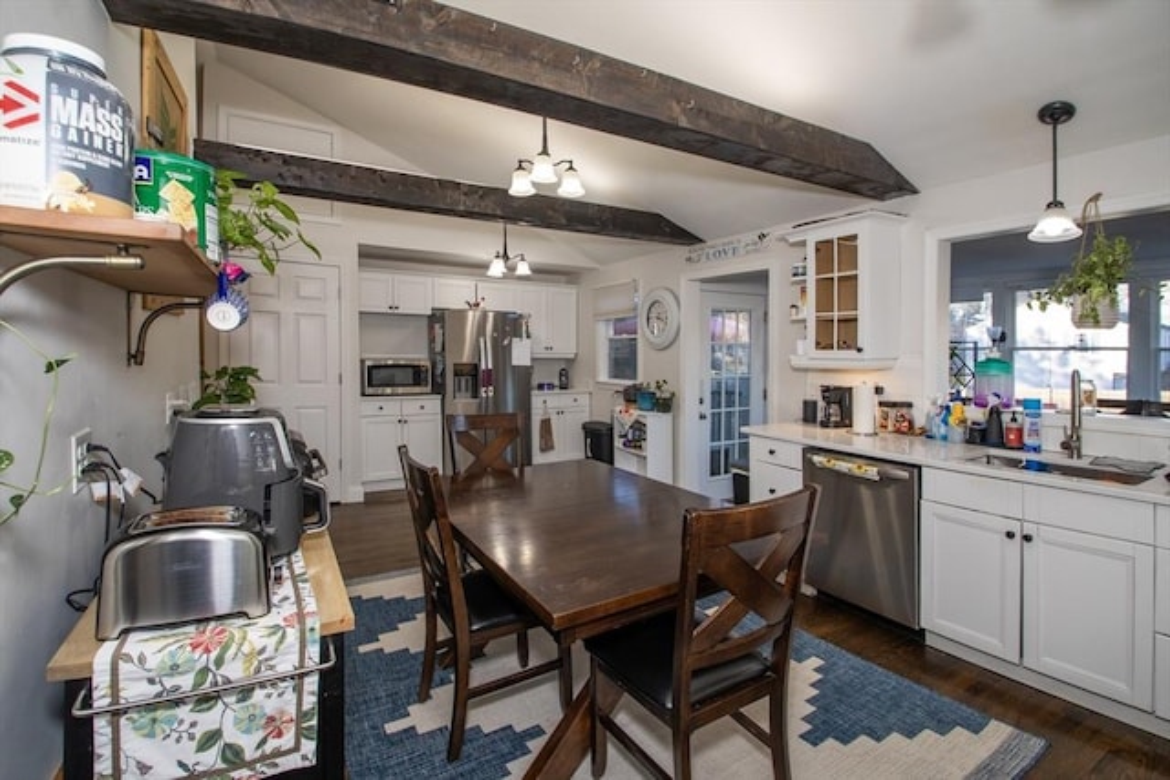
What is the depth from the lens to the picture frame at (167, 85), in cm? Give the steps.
Opposite edges: (156, 32), (156, 147)
Actual size across the line of sight ≈ 34.9 cm
Size in pixels = 147 - 32 = 115 px
Focal length ≈ 570 px
Depth = focal length * actual size / size in pixels = 570 * 34.9 / 115 = 173.0 cm
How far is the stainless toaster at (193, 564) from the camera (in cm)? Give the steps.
Opposite edges: (98, 582), (270, 556)
Actual size across the line of sight ≈ 30.2 cm
Size in pixels = sqrt((270 - 98)^2 + (582 - 556)^2) = 174 px
Depth = focal length * actual size / size in pixels = 570 * 30.2 / 174 = 98.9 cm
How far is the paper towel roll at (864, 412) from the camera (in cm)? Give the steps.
Opposite edges: (864, 382), (864, 435)
Actual size across the line of sight ≈ 30.5 cm
Size in pixels = 435 - 382 = 53 px
Depth = focal length * actual size / size in pixels = 570 * 30.5 / 53 = 328.0 cm
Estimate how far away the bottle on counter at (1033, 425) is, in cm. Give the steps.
Opposite edges: (1032, 397), (1032, 452)
Actual size across the line of sight ≈ 26.5 cm
Size in pixels = 452 - 397 = 55 px
Depth = focal length * actual size / size in pixels = 570 * 26.5 / 55 = 274.6 cm
